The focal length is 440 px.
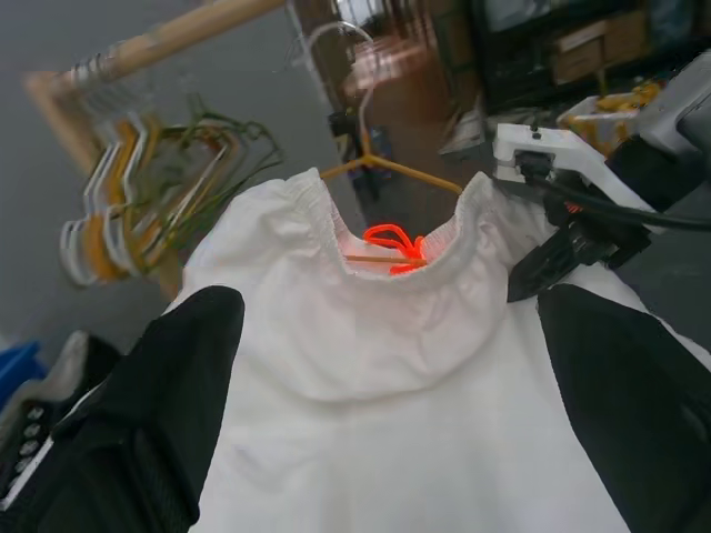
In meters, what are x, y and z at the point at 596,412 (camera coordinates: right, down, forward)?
(0.045, 0.027, 0.081)

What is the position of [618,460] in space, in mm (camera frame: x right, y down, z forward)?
(45, 33, 75)

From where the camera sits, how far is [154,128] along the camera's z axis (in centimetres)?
45.7

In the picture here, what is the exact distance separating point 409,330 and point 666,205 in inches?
6.80

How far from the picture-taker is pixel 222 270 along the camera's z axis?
28.7 centimetres

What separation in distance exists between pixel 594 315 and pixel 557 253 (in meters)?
0.221

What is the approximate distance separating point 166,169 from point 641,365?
1.580 ft

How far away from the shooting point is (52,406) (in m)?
0.423

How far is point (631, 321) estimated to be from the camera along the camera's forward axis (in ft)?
0.251

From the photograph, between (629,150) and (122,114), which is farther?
(122,114)

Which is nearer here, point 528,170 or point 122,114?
point 528,170

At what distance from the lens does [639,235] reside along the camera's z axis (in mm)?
264

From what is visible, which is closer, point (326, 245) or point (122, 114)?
point (326, 245)

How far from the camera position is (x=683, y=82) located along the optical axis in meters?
0.253

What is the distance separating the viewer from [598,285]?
0.974ft

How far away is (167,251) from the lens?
42.9 cm

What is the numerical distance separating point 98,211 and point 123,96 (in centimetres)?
11.9
